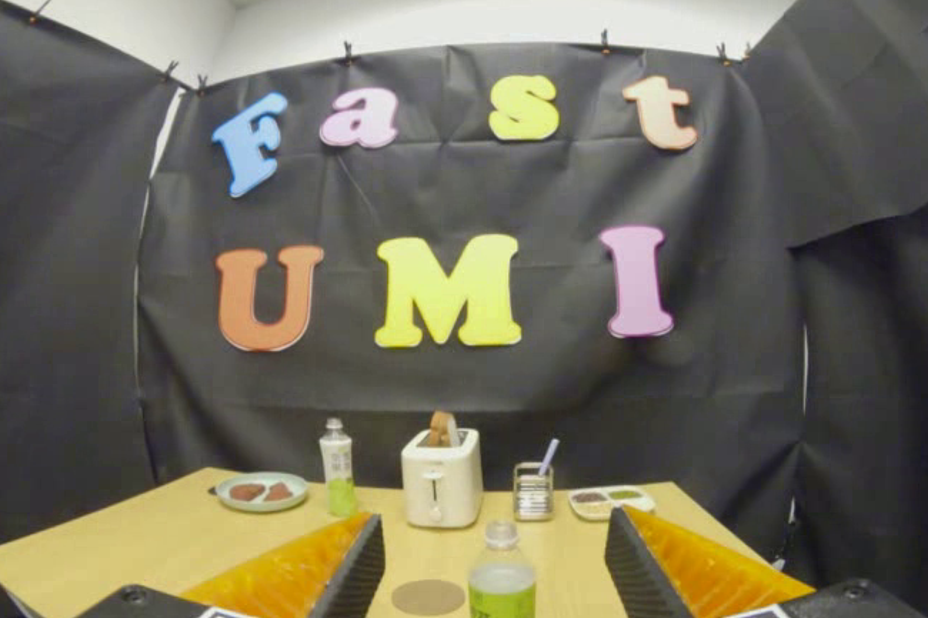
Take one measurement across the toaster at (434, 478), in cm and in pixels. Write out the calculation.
Actual span: about 13.4 cm
Endpoints: (403, 480), (482, 477)
Span in pixels = sqrt((482 - 403)^2 + (480 - 477)^2) = 79 px
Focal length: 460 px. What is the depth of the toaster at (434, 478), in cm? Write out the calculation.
Distance from the camera = focal length * actual span / span in pixels = 460 * 13.4 / 79 = 78.0 cm
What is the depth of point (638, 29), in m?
1.166
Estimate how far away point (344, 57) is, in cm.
112.9
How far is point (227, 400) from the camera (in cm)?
101.2
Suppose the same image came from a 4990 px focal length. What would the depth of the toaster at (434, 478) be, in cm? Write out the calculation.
Distance from the camera = focal length * actual span / span in pixels = 4990 * 13.4 / 79 = 846.4 cm
